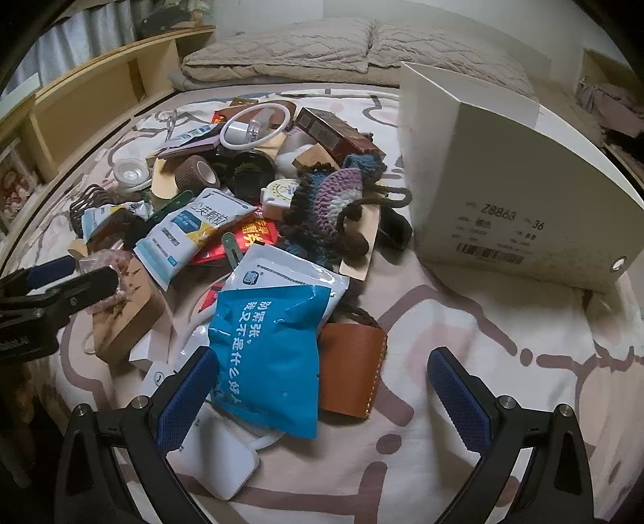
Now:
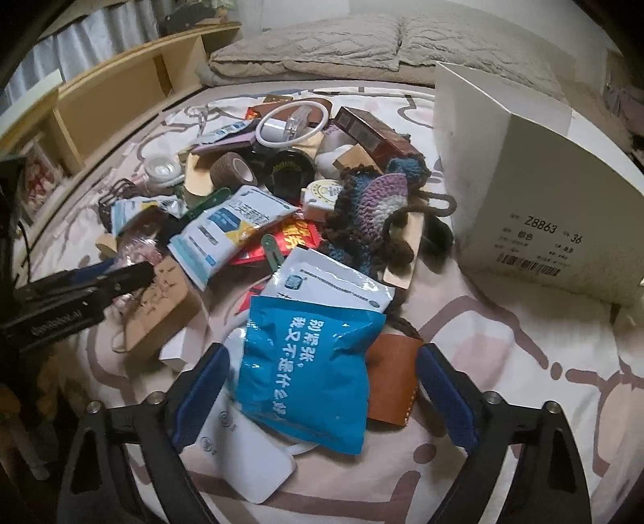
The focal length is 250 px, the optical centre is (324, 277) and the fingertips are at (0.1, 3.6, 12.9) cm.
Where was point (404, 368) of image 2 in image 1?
[363, 357]
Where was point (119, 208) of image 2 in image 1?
[89, 214]
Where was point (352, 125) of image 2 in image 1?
[312, 125]
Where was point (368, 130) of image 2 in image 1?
[328, 129]
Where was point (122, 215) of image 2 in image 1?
[92, 221]
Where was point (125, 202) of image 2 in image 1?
[95, 208]
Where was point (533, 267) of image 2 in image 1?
[495, 256]
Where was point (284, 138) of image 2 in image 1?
[246, 140]
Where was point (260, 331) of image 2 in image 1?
[222, 320]
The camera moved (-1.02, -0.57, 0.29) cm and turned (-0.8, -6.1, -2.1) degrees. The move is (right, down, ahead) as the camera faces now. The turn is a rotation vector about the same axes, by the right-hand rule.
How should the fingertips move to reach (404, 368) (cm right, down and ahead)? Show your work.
Match in image 1: (363, 357)
Lens distortion: too large to triangulate
Estimated depth ≈ 11.0 cm
Right of the camera ≈ 3.9 cm
Down from the camera ≈ 4.3 cm
From the fingertips = (right, down, depth) - fingertips = (3.9, 4.3, 11.0) - (0.1, 3.6, 12.9) = (3.8, 0.7, -1.9) cm
Between the fingers? maybe
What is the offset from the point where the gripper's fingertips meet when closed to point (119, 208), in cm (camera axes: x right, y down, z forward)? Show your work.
Match in image 1: (89, 214)
Lens distortion: too large to triangulate
Estimated depth ≈ 17.7 cm
Right of the camera ≈ -20.3 cm
Down from the camera ≈ -6.9 cm
From the fingertips = (right, down, depth) - fingertips = (-20.3, -6.9, 17.7) - (0.1, 3.6, 12.9) = (-20.4, -10.5, 4.8) cm
Between the fingers? no
